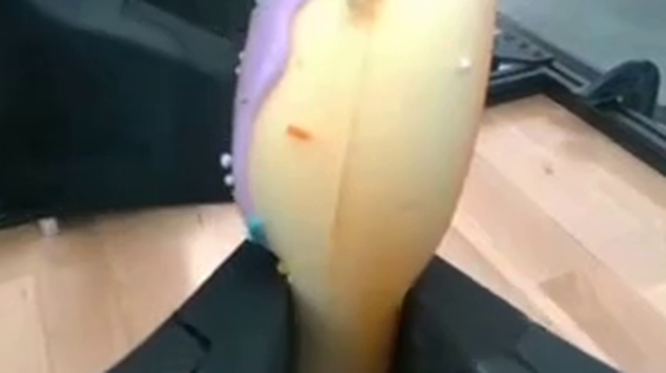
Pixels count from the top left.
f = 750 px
The z-distance from the camera to the surface at column 574, row 21 is 319 centimetres.
The segment joining the surface at column 574, row 21 and the surface at column 47, row 84 has a length of 330 centimetres.
The surface at column 600, row 42 and the surface at column 296, row 47 sit about 316 centimetres from each other.
